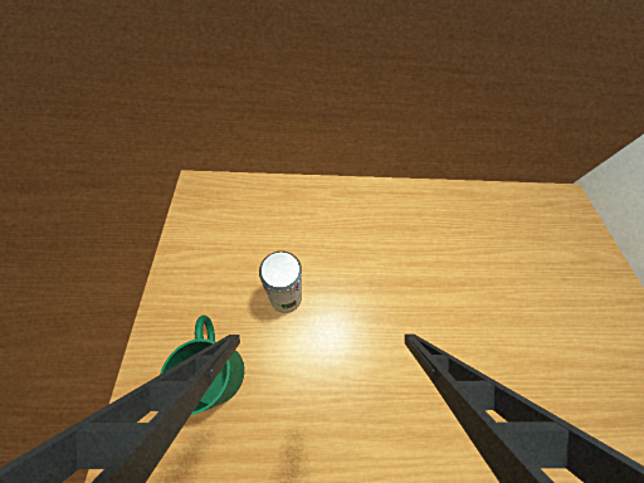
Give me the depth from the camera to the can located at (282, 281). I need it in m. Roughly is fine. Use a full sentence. The can located at (282, 281) has a depth from the camera of 0.30 m.
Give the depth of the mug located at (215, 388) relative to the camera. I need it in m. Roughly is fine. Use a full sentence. Measured from the camera, the mug located at (215, 388) is 0.36 m away.
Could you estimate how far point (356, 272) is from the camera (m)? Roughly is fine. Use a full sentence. The z-distance from the camera to point (356, 272) is 0.46 m.
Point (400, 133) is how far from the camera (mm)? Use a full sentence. Point (400, 133) has a depth from the camera of 1700 mm.
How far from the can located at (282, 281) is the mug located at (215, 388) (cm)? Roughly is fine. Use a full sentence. A straight line from the mug located at (215, 388) to the can located at (282, 281) would be 20 cm long.
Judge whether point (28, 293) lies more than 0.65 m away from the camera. Yes.
